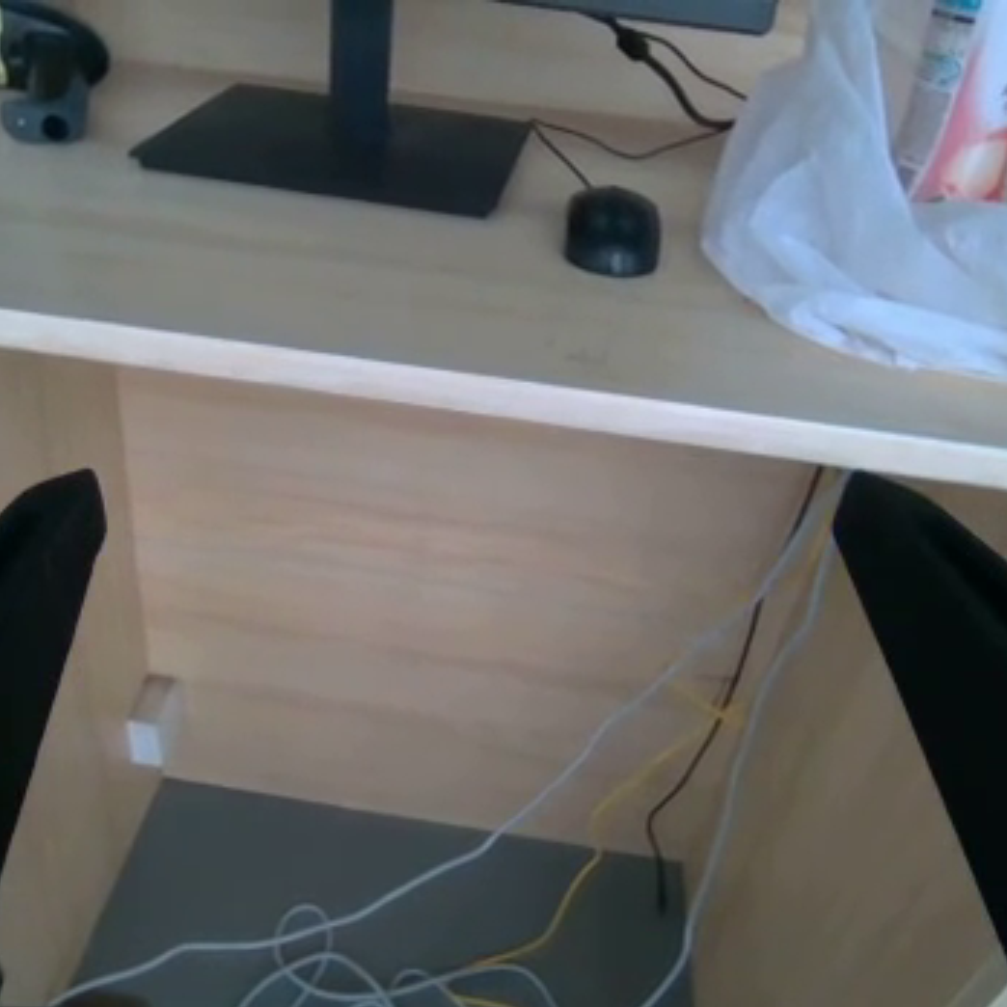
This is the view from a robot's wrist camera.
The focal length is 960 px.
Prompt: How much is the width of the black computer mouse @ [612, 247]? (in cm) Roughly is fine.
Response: Looks like 5 centimeters.

